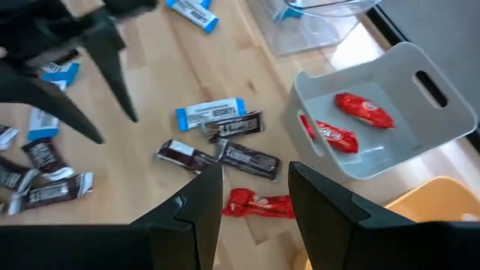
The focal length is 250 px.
**Which side of the frame, left or right, would you cut away to lose the brown bar at x=247, y=160 while keeping the red-wrapped candy at x=340, y=138?
A: right B: left**
B: left

**Seen from the reverse side of a transparent slide of this photo, which side of the red candy at x=355, y=106 is the brown bar at x=247, y=160 on: right or left?
A: left B: right**
B: right

**Would the centre of the photo get closer to the red candy at x=355, y=106 if the red candy at x=355, y=106 were nudged slightly rightward?
A: no B: yes**
A: no

